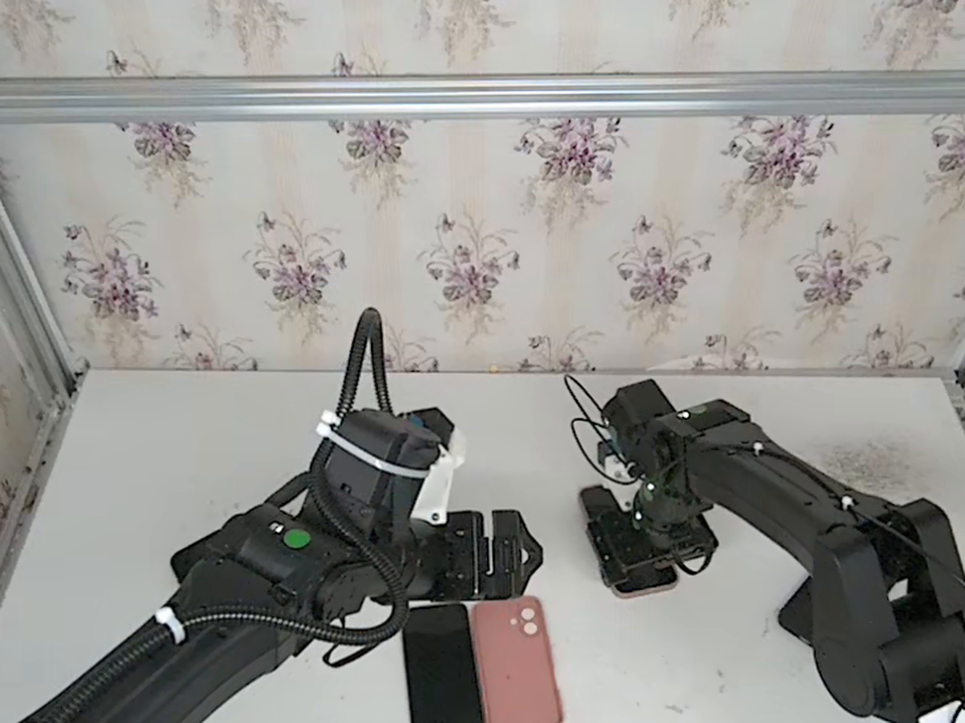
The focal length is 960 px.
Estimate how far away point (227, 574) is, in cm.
54.6
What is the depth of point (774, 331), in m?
1.254
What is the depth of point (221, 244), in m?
1.169
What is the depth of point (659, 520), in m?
0.899
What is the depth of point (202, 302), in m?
1.206
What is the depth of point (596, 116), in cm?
106.0
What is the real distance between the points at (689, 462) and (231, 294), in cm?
67.0
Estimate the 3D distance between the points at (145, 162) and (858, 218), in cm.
83.0
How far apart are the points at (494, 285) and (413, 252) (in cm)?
10.8
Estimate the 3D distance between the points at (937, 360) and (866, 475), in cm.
25.7
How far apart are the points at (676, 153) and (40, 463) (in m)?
0.849
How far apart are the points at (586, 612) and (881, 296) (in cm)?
57.6
